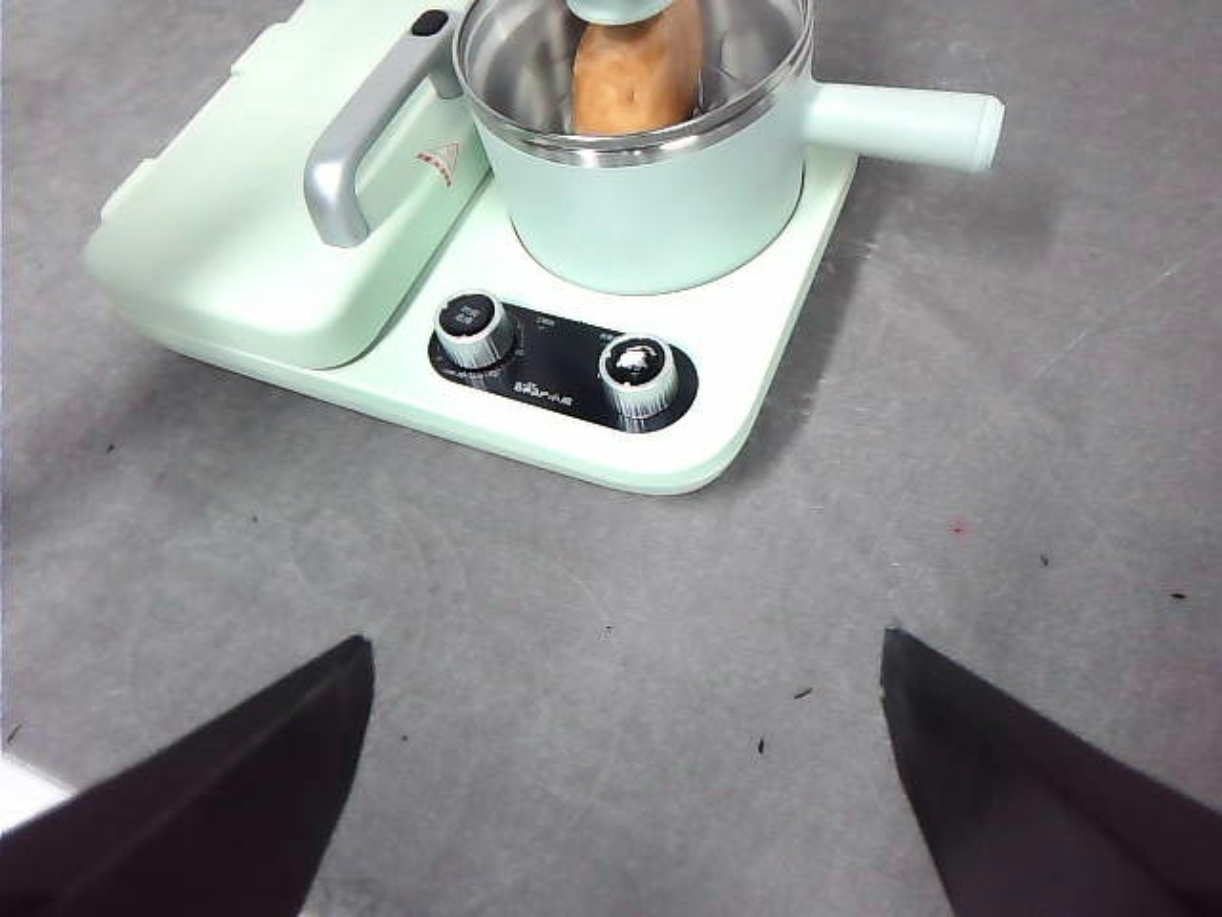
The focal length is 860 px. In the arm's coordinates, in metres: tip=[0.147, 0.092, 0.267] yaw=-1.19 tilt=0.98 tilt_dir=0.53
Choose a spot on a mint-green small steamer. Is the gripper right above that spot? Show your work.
Mint-green small steamer: at (655, 211)
Going straight down, the gripper lands at: (760, 898)
Gap right in the image ≈ -0.015 m
Gap up in the image ≈ 0.250 m
Image right, in the arm's axes = (cos(yaw), sin(yaw)) = (cos(-1.19), sin(-1.19)) = (0.372, -0.928)
Image up, in the arm's axes = (-sin(yaw), cos(yaw)) = (0.928, 0.372)
Move = gap right · image right + gap up · image up = -0.015 · (0.372, -0.928) + 0.250 · (0.928, 0.372) = (0.226, 0.107) m
Goal = tip + move = (0.147, 0.092) + (0.226, 0.107) = (0.373, 0.199) m
Length of the move = √(0.226² + 0.107²) = 0.250 m
Lined up (within 0.02 m)? 0.250 ≥ 0.02, so no
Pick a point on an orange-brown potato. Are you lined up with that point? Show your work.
Orange-brown potato: at (634, 71)
Going straight down, the gripper lands at: (760, 898)
Gap right in the image ≈ -0.019 m
Gap up in the image ≈ 0.307 m
Image right, in the arm's axes = (cos(yaw), sin(yaw)) = (cos(-1.19), sin(-1.19)) = (0.372, -0.928)
Image up, in the arm's axes = (-sin(yaw), cos(yaw)) = (0.928, 0.372)
Move = gap right · image right + gap up · image up = -0.019 · (0.372, -0.928) + 0.307 · (0.928, 0.372) = (0.278, 0.132) m
Goal = tip + move = (0.147, 0.092) + (0.278, 0.132) = (0.425, 0.224) m
Length of the move = √(0.278² + 0.132²) = 0.308 m
Lined up (within 0.02 m)? 0.308 ≥ 0.02, so no
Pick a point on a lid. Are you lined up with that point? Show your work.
Lid: at (210, 253)
Going straight down, the gripper lands at: (760, 898)
Gap right in the image ≈ -0.237 m
Gap up in the image ≈ 0.274 m
Image right, in the arm's axes = (cos(yaw), sin(yaw)) = (cos(-1.19), sin(-1.19)) = (0.372, -0.928)
Image up, in the arm's axes = (-sin(yaw), cos(yaw)) = (0.928, 0.372)
Move = gap right · image right + gap up · image up = -0.237 · (0.372, -0.928) + 0.274 · (0.928, 0.372) = (0.166, 0.322) m
Goal = tip + move = (0.147, 0.092) + (0.166, 0.322) = (0.313, 0.414) m
Length of the move = √(0.166² + 0.322²) = 0.362 m
Lined up (within 0.02 m)? 0.362 ≥ 0.02, so no
